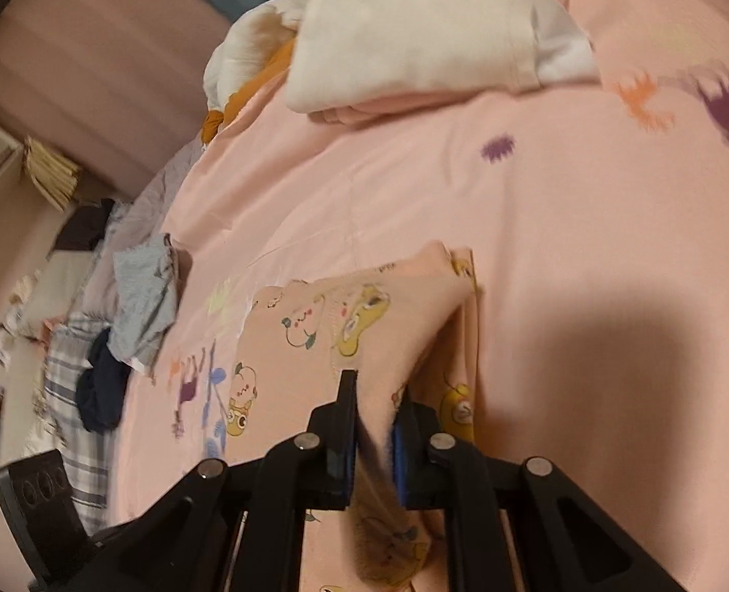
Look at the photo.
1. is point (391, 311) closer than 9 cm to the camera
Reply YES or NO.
NO
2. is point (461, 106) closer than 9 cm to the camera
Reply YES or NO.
NO
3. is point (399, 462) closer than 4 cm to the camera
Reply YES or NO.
NO
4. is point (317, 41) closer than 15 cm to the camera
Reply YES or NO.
NO
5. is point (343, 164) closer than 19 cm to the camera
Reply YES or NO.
NO
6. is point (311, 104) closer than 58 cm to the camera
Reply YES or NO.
YES
